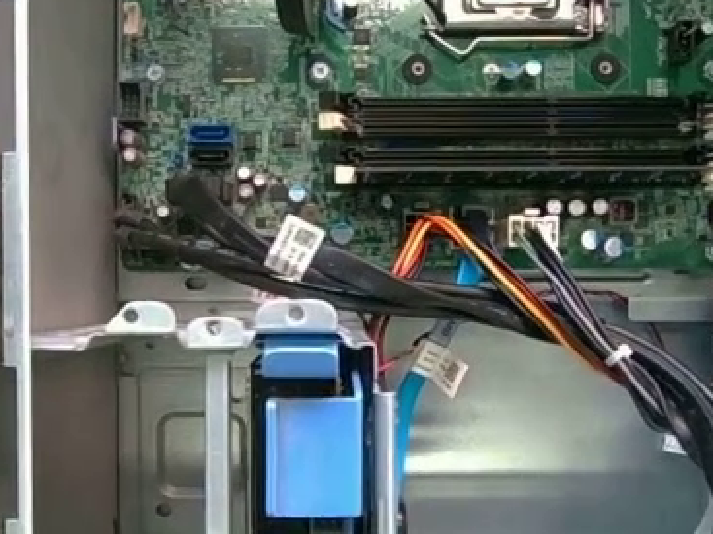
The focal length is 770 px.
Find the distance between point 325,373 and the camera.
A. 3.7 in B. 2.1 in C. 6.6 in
C.
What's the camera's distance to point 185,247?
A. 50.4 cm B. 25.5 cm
B.
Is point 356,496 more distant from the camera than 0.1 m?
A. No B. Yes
B.
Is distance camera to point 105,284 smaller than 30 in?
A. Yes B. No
A.
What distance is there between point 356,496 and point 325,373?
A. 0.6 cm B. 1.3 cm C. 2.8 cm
C.
